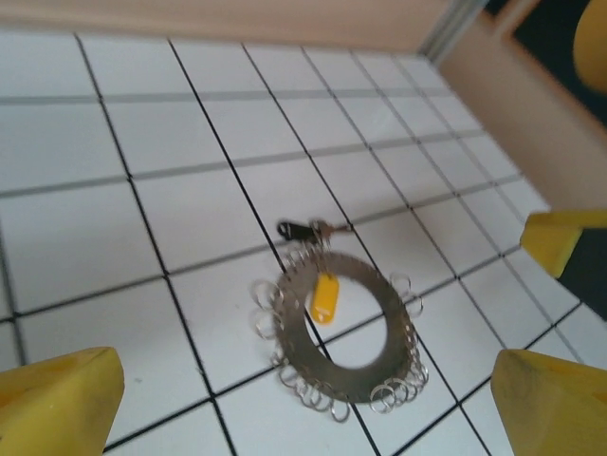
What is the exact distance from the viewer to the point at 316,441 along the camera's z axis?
27.6 cm

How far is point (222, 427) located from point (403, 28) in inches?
28.31

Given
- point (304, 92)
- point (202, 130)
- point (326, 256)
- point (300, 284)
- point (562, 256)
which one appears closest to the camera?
point (562, 256)

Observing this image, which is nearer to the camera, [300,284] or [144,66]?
[300,284]

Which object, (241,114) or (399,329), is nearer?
(399,329)

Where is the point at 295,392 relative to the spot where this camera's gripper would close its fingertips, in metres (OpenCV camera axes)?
(-0.006, 0.091, 0.195)

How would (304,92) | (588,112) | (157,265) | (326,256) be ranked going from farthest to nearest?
(588,112) → (304,92) → (326,256) → (157,265)

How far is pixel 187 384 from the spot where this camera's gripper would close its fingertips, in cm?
20.2

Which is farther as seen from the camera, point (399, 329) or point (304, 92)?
point (304, 92)

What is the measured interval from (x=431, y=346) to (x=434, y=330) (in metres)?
0.019

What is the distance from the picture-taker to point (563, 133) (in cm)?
62.1

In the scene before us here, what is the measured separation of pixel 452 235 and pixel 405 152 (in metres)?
0.136

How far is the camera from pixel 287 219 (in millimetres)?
378

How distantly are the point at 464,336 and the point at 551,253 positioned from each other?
180mm

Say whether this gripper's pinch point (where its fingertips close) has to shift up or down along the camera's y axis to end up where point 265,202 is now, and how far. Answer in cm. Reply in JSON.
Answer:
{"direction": "up", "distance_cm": 6.2}

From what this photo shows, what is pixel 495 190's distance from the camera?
567 mm

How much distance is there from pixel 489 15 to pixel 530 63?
0.122 m

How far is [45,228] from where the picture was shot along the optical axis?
11.10 inches

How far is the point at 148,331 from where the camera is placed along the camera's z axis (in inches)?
10.69

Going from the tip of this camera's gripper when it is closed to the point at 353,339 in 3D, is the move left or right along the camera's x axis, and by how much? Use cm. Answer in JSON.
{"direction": "right", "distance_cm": 4.5}

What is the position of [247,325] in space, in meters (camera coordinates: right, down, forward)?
(-0.044, 0.077, 0.303)

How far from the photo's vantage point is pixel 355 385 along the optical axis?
0.310m

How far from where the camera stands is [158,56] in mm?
433

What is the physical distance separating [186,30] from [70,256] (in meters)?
0.350

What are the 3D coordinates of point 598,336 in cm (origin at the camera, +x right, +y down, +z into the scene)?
(37.9, 13.6, 47.3)

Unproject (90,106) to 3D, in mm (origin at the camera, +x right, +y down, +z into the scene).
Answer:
(-203, -118, 358)

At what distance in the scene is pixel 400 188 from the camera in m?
0.476
